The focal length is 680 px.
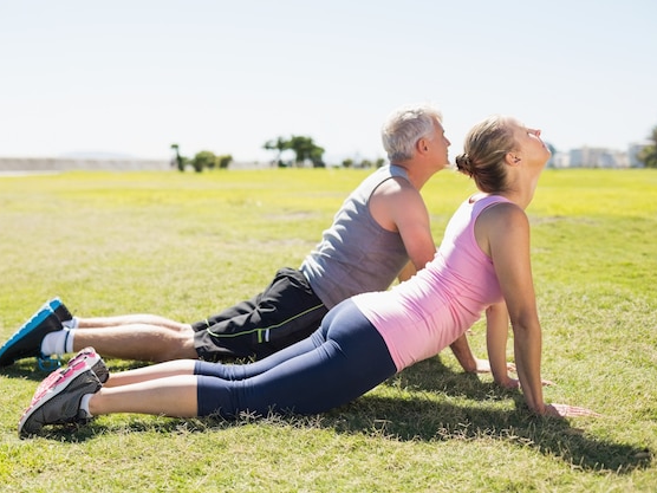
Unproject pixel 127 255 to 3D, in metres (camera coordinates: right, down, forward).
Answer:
(-3.28, 0.15, 11.02)

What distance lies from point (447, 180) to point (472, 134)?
3220cm

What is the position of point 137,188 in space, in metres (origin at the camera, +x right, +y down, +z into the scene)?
(-9.05, -2.75, 32.09)

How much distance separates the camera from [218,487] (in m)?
3.00

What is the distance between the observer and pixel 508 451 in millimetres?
3298

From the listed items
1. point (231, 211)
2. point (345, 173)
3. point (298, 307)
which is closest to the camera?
point (298, 307)

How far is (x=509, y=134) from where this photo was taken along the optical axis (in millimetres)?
3588

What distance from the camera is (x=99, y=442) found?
138 inches

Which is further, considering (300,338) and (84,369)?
(300,338)

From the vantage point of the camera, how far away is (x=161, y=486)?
9.94 feet

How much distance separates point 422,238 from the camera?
4.33 metres

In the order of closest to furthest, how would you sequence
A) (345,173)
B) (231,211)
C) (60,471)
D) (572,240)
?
1. (60,471)
2. (572,240)
3. (231,211)
4. (345,173)

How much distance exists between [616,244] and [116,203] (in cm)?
1653

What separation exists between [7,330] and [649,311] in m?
6.02

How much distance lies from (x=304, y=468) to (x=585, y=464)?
4.27 feet

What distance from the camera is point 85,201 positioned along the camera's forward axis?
23.7 metres

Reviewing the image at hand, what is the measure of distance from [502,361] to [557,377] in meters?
0.51

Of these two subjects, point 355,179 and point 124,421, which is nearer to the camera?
point 124,421

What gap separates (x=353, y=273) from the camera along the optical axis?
4.68 m

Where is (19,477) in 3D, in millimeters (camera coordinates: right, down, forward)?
(-1454, 1085, 3180)

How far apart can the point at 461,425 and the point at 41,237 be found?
1182 cm

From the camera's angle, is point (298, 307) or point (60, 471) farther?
point (298, 307)

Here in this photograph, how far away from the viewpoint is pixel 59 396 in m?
3.61
